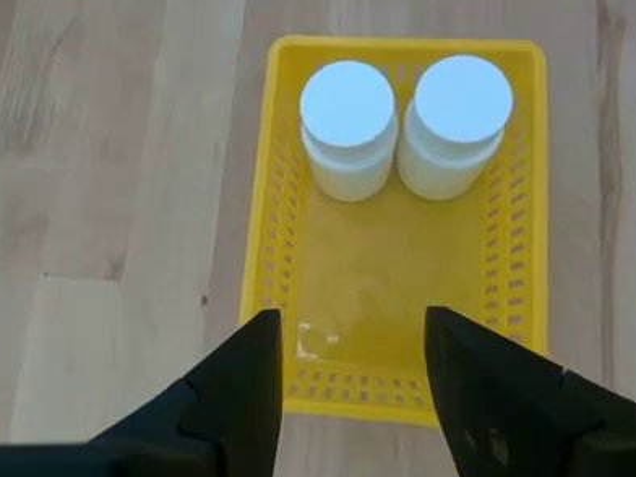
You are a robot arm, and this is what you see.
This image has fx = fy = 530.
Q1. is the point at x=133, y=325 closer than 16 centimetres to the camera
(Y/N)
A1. N.

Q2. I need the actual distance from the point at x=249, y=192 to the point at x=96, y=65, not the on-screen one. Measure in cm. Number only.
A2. 11.9

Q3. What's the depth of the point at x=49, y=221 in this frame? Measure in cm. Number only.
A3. 27.6

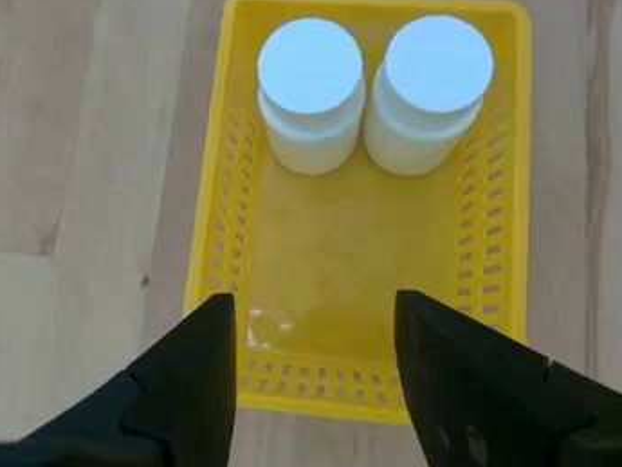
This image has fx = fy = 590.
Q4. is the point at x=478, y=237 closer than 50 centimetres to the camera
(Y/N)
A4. Y.

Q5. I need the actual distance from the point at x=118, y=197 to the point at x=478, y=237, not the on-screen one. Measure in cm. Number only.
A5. 15.8

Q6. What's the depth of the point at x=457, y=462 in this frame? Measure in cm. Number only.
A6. 8.4

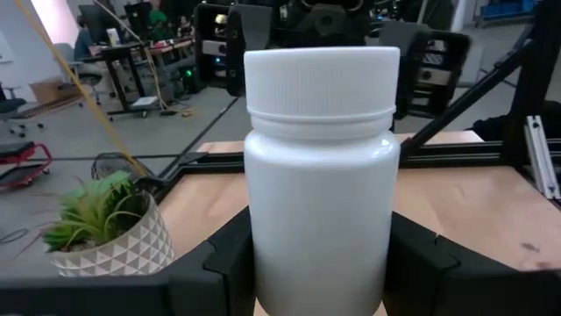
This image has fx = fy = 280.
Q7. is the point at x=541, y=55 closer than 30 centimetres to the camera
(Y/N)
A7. N.

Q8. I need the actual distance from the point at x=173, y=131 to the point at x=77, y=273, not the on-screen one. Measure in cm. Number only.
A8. 340.3

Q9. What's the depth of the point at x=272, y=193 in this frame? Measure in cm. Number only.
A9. 6.6

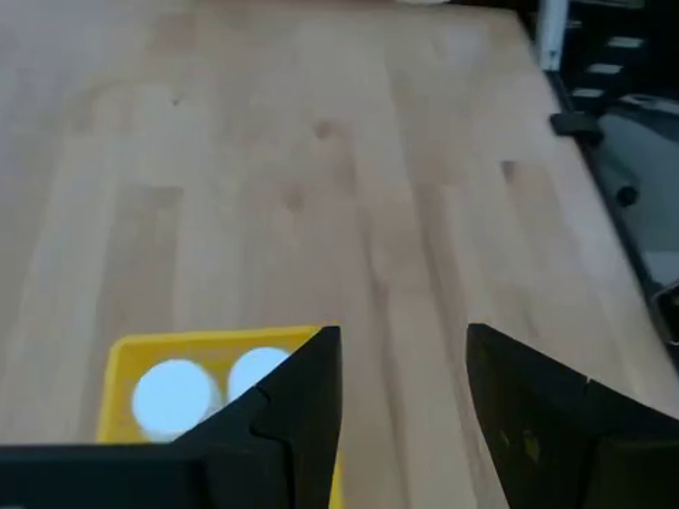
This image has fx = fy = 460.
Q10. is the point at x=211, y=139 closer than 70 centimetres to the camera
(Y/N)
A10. Y.

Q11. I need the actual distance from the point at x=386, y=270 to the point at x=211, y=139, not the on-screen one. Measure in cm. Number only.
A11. 18.8

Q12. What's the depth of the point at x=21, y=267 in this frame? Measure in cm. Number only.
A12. 31.6

